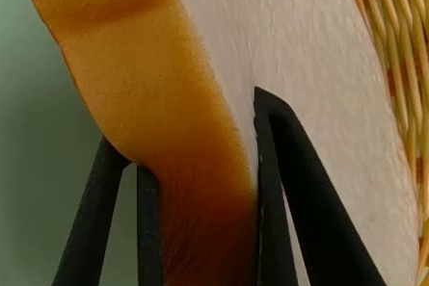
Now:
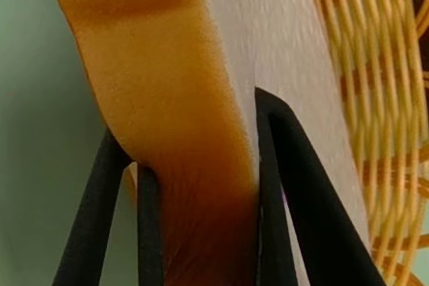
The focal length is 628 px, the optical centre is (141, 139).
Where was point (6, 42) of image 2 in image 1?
out of view
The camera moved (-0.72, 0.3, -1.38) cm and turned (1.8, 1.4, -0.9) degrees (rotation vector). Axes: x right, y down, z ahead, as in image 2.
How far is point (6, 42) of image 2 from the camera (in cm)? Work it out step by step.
In image 1: out of view, so can't triangulate
Estimated depth ≈ 19.6 cm
